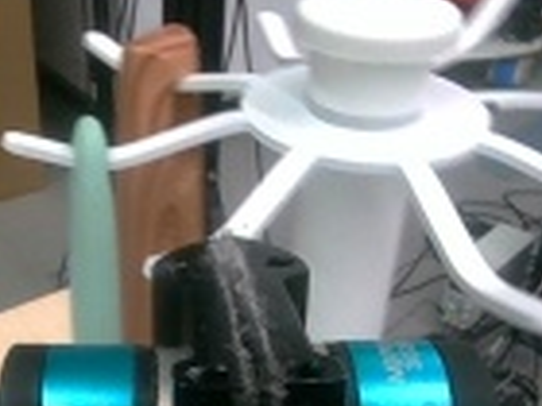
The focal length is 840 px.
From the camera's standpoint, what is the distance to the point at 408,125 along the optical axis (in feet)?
0.450

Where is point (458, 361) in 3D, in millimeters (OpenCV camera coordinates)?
(19, 17, 92)

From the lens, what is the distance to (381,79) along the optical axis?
0.131 m

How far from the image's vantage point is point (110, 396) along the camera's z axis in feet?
0.275

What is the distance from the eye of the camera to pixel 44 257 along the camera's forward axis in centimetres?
186.3

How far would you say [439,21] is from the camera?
13.2 centimetres

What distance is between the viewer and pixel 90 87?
2.325 metres

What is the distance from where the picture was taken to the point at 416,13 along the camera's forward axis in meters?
0.134

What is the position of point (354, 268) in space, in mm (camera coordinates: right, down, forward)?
(14, 12, 149)

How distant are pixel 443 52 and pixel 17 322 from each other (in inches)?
26.52

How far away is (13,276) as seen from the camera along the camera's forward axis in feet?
5.890

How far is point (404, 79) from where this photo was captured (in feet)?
0.433

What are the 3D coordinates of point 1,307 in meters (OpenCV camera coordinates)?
(-0.565, 0.218, 1.695)
